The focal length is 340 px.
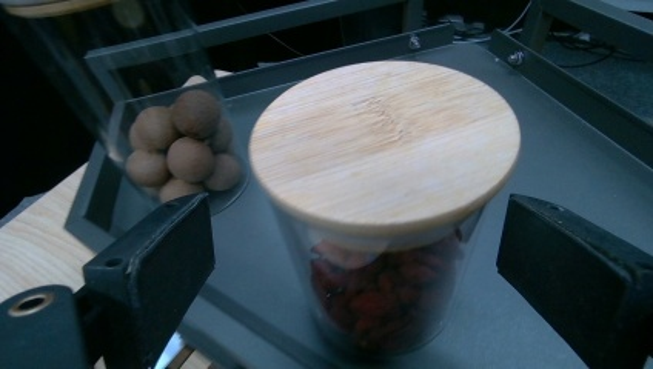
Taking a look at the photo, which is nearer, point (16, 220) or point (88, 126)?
point (88, 126)

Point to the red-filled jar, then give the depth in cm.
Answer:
[385,214], 6.7 cm

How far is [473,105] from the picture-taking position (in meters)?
0.09

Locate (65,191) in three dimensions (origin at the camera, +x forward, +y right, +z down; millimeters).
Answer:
(407, -319, 7)

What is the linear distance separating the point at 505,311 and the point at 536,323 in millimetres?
11

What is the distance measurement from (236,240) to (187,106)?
70mm

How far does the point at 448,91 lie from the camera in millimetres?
92

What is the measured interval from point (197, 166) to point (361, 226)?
125 millimetres

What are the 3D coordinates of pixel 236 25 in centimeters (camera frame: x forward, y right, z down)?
(23.5, -6.3, -11.4)

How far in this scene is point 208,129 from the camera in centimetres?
16.4

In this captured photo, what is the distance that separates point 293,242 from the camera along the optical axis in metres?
0.09

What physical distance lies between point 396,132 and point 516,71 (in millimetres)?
218

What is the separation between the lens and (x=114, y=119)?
0.465 feet

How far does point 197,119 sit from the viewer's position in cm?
15.6

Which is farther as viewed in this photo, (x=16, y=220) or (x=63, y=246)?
(x=16, y=220)

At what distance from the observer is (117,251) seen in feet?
0.21

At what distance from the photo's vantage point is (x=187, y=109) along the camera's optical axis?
0.15 m

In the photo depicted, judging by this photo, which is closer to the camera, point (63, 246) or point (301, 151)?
point (301, 151)
